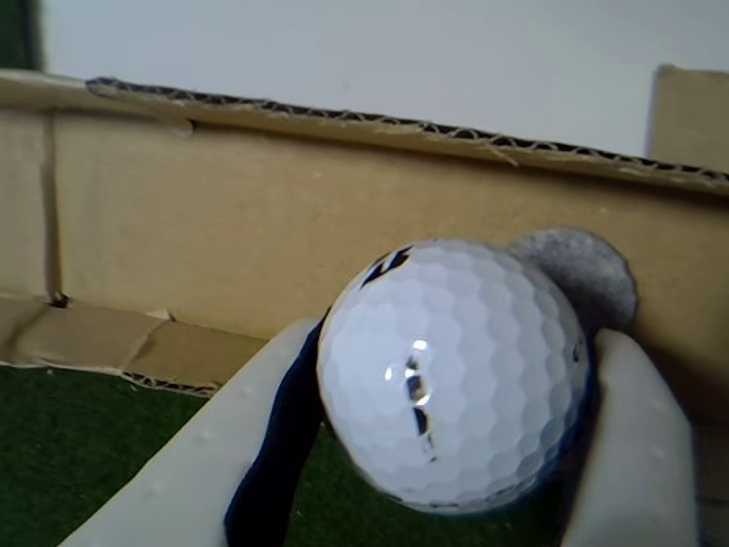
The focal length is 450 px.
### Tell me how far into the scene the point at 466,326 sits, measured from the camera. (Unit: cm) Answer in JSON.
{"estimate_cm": 8.2}

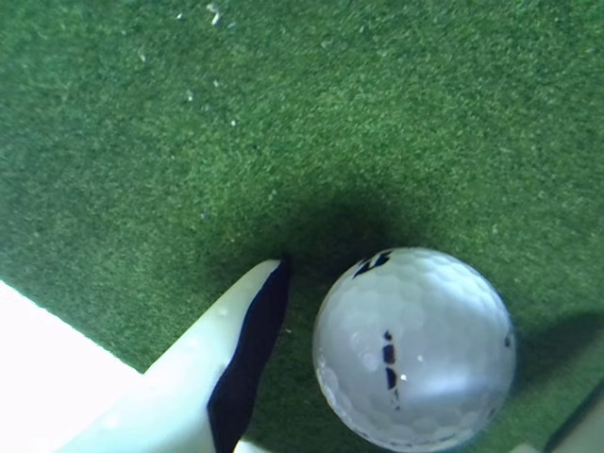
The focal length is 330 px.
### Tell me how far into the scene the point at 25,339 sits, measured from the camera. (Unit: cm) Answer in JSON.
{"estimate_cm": 12.4}

